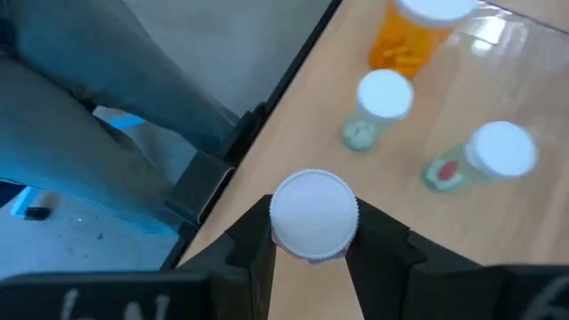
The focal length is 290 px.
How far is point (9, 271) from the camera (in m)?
0.96
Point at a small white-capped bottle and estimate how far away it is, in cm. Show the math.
Location: (313, 214)
Opposite edges: (273, 194), (355, 235)
Apparent size = sqrt((355 - 273)^2 + (235 - 194)^2) = 92 px
Physical size ≈ 2.6 cm
Distance from the camera = focal length * physical size / apparent size = 290 * 2.6 / 92 = 8.2 cm
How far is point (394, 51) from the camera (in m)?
0.18
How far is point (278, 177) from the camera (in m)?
0.19
